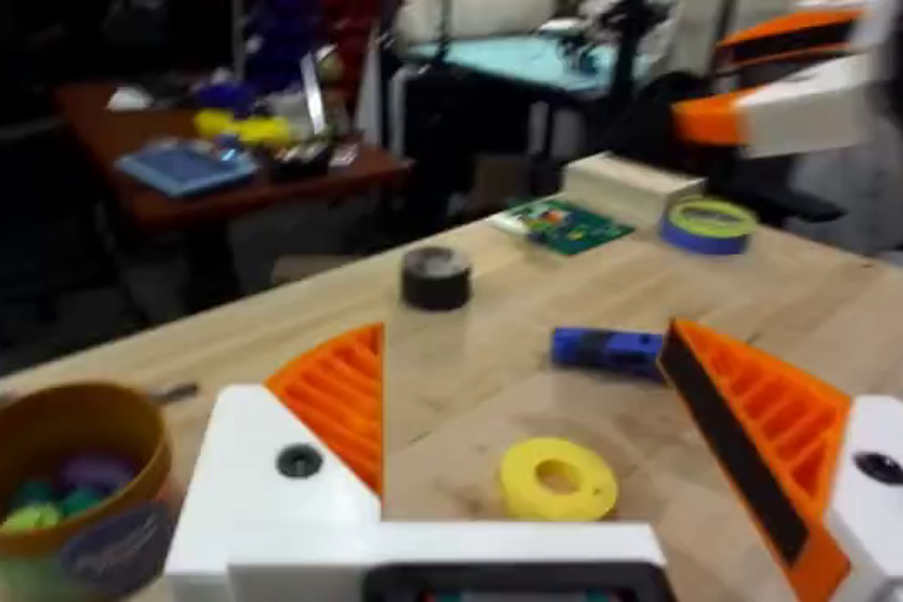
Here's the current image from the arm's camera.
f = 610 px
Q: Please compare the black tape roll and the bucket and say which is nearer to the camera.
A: The bucket.
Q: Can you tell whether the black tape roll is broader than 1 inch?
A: Yes.
